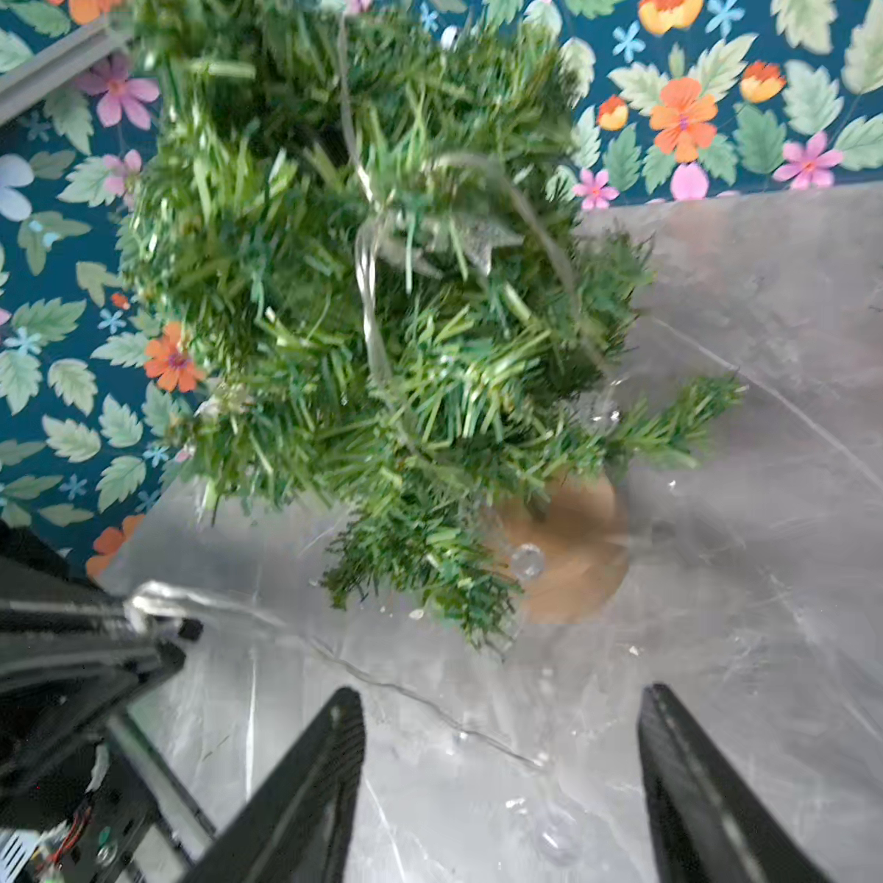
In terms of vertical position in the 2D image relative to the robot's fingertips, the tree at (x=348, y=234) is further up.
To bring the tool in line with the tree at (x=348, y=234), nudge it left.
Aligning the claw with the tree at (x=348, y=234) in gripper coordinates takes 4.5 centimeters left and 7.0 centimeters up.
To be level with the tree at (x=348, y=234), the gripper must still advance 10.3 centimeters.
